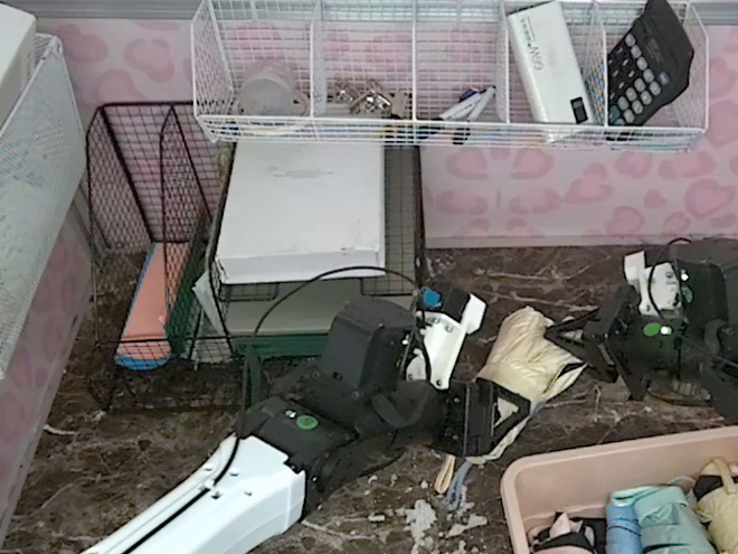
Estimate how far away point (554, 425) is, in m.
1.036
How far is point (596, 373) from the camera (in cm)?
78.2
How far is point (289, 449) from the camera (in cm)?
59.5
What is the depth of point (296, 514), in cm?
58.4
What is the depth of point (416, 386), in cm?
71.8
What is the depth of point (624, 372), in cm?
76.7
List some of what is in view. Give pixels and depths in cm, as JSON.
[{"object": "pink plastic storage box", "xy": [656, 551], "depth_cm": 82.4}, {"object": "green document tray", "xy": [267, 320], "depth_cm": 69.6}, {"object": "black wire file rack", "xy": [182, 306], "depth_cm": 107.6}]
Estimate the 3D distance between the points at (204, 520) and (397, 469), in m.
0.494
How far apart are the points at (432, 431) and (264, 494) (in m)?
0.198
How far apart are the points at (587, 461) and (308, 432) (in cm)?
34.5
